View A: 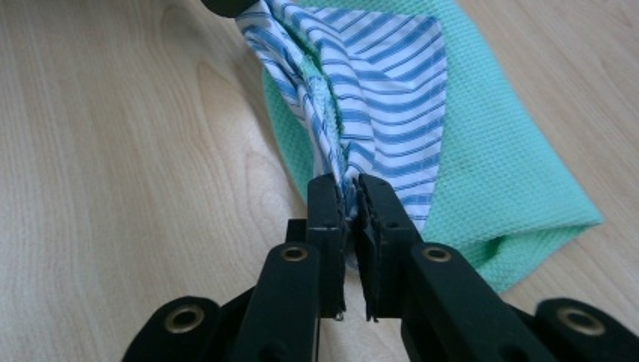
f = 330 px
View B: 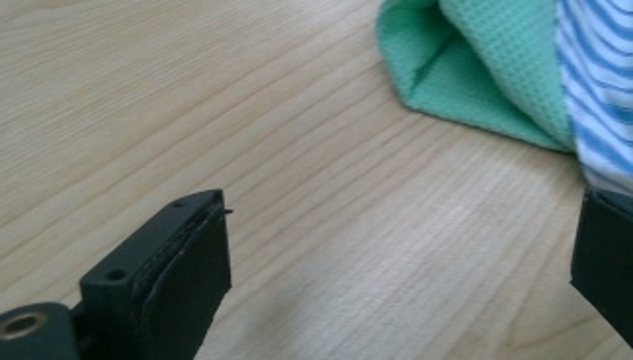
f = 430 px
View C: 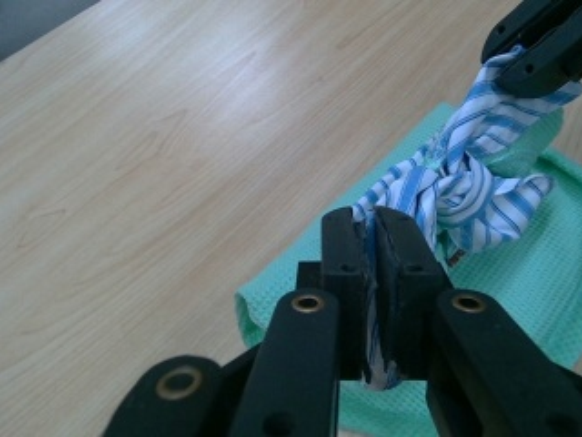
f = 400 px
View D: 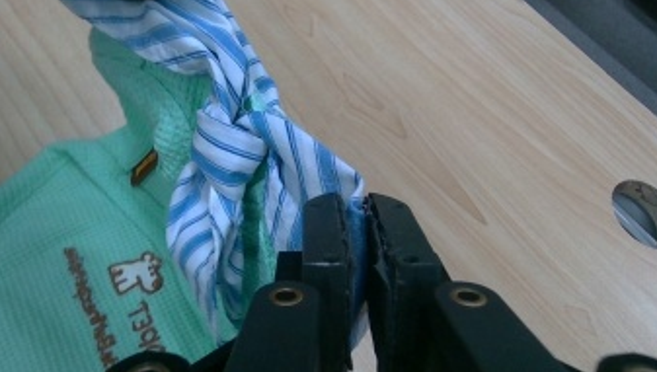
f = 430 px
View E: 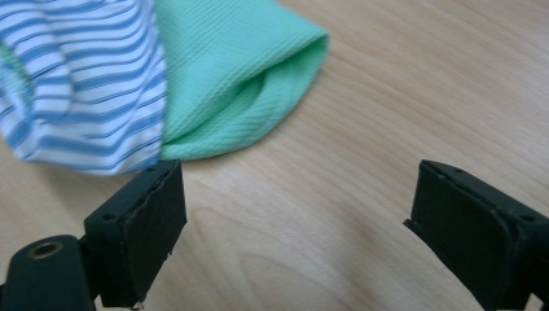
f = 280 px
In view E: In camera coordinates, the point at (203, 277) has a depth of 108 millimetres.
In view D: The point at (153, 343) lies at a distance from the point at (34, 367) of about 49 millimetres.
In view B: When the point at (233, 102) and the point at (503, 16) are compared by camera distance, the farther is the point at (233, 102).
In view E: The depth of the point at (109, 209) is 63 millimetres.
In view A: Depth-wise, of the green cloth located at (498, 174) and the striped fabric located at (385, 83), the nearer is the green cloth.
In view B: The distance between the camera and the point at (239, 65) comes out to 175 millimetres.
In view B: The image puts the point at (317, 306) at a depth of 122 millimetres.
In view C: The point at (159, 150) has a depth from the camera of 262 millimetres.
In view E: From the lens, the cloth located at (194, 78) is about 134 millimetres away.
